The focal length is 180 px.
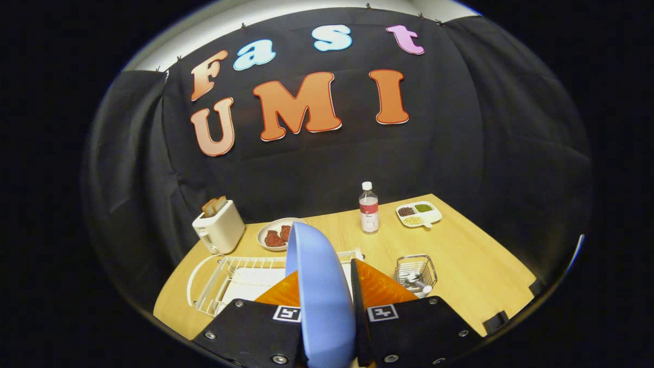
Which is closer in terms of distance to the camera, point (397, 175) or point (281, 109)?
point (281, 109)

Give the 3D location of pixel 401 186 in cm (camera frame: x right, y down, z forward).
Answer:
(33.1, 1.1, 74.4)

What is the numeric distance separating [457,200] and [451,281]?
623mm

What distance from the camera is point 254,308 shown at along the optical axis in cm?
6.2

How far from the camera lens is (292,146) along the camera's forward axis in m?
0.704

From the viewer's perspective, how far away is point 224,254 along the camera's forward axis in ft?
1.674

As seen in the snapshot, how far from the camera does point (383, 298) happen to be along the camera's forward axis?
0.254ft

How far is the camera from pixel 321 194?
0.766m

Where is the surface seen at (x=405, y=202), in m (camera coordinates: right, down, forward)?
(0.341, 0.089, 0.710)

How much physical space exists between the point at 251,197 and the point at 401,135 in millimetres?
740

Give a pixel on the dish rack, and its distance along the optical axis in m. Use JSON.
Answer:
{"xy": [222, 281], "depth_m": 0.378}

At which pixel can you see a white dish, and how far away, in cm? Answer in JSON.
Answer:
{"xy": [262, 235], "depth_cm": 59.7}

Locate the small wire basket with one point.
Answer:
[415,273]

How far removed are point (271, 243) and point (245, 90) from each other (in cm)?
73.1

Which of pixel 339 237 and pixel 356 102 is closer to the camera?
pixel 339 237

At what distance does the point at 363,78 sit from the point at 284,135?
1.418ft

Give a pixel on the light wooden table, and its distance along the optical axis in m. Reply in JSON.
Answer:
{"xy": [470, 256], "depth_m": 0.315}

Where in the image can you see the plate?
(320, 294)

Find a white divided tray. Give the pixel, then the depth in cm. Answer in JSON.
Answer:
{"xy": [418, 214], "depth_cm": 56.1}

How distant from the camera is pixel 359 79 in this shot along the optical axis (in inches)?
23.70

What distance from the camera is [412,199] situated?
2.369ft

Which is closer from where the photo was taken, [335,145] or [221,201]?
[221,201]

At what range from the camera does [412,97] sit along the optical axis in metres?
0.613
